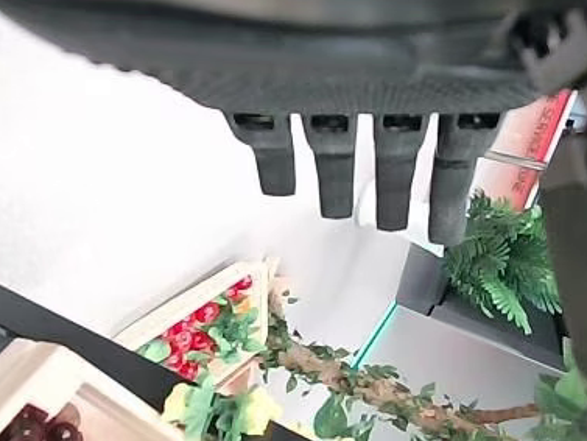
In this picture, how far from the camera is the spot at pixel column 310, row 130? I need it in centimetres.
13.4cm
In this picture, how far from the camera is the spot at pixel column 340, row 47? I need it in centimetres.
5.8cm
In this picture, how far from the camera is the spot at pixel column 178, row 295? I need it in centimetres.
107.1cm
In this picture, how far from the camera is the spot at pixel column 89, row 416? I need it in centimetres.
36.9cm
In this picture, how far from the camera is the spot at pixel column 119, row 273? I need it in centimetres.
91.4cm
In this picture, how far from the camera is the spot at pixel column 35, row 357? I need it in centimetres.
34.2cm
